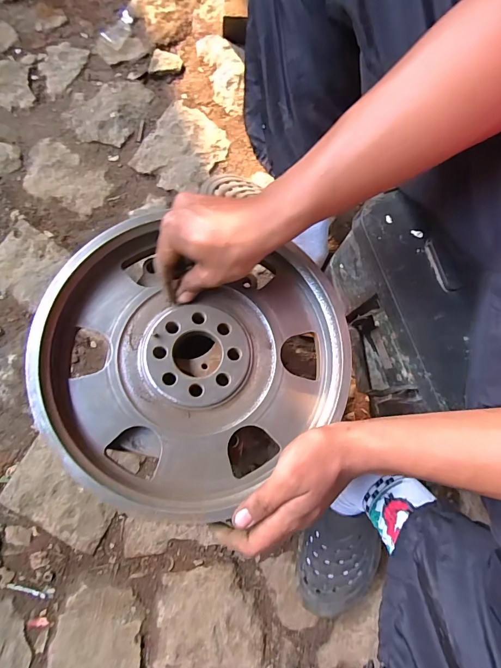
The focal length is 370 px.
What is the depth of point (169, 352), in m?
0.345
